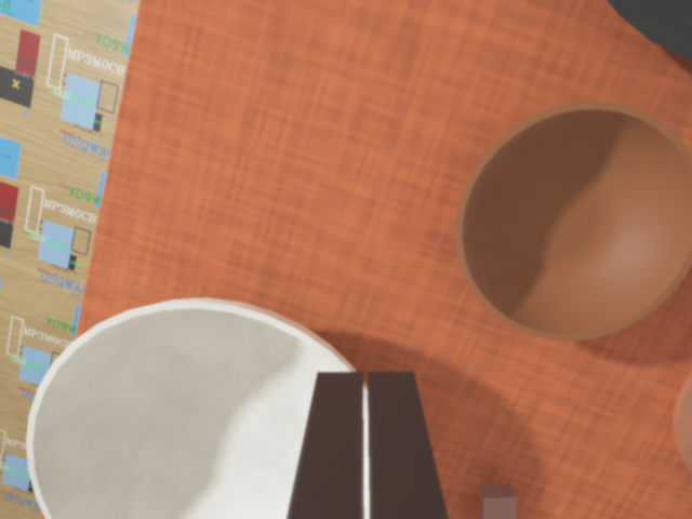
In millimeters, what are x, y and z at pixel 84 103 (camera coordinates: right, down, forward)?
(-522, -312, 884)

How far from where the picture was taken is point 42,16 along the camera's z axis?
0.85m

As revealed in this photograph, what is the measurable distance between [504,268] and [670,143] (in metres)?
0.08

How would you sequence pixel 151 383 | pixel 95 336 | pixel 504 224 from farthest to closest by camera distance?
pixel 151 383, pixel 504 224, pixel 95 336

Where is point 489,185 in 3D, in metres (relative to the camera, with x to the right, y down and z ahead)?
(0.063, -0.033, 0.195)

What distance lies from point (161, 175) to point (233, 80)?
57 mm

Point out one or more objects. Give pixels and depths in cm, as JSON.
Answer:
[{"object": "bowl", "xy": [577, 221], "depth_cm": 20.2}]

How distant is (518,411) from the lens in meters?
0.23

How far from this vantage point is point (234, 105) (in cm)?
20.5

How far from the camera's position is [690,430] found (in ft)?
0.73

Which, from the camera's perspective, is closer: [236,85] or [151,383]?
[236,85]

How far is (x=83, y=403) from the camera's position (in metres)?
0.21

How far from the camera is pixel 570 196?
0.656 ft

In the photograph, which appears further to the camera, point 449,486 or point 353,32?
point 449,486

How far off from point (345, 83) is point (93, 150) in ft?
2.91

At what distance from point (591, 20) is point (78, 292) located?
1072 mm

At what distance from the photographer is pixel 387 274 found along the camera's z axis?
0.717 ft

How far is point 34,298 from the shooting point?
99.3 centimetres
